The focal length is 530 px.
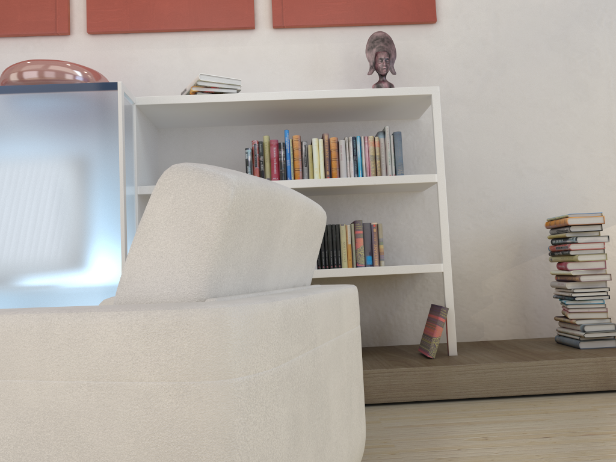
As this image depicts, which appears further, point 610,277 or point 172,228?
point 610,277

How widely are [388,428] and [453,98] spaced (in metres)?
2.06

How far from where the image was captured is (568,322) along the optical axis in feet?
9.27

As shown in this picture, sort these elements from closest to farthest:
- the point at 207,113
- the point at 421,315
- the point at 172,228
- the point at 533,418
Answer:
the point at 172,228 < the point at 533,418 < the point at 207,113 < the point at 421,315

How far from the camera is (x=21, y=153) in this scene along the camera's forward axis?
8.14 feet

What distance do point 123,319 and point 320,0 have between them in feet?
9.46

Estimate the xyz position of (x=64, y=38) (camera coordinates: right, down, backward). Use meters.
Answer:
(-1.47, -1.16, -3.22)

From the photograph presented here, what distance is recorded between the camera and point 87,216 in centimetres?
247

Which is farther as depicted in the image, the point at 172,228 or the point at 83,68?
the point at 83,68

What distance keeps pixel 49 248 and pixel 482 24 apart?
278 cm

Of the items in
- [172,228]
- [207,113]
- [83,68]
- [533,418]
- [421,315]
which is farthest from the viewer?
[421,315]

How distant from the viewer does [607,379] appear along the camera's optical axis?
2454mm

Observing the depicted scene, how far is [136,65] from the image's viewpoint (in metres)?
3.22

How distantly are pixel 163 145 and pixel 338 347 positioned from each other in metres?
2.28

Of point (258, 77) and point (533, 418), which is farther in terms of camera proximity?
point (258, 77)

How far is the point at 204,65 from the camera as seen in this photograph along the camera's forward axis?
323 cm

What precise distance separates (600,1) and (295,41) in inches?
76.0

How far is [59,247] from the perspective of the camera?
2.45 m

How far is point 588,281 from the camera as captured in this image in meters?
2.73

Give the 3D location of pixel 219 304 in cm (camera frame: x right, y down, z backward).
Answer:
(-14, 12, -84)

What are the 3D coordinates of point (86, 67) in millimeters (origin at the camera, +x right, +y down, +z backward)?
(-1134, -836, -2730)

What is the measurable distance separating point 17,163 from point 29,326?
187 centimetres

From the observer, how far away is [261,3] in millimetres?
3274
